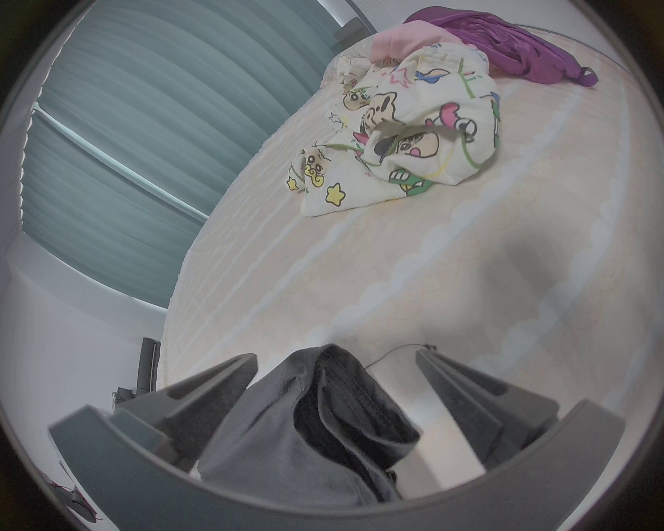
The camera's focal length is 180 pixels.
Between the spot at pixel (269,356) and the spot at pixel (436,382), the one that comes first in depth is the spot at pixel (436,382).
The distance between the lens and the spot at pixel (327,296) is 14.7 centimeters.
Relative to the camera, the spot at pixel (229,329) sits at a depth of 23.7 centimeters.
As the crow flies, the spot at pixel (185,154) to the spot at pixel (269,356) is 154.4 centimeters.
Along the camera's viewing axis, the spot at pixel (185,154) is 93.7 centimeters out.
The estimated depth of the spot at pixel (325,101) from the camera is 45.1 centimeters.
Between the spot at pixel (327,296) and the spot at pixel (229,329), the distance is 18.7 centimeters.
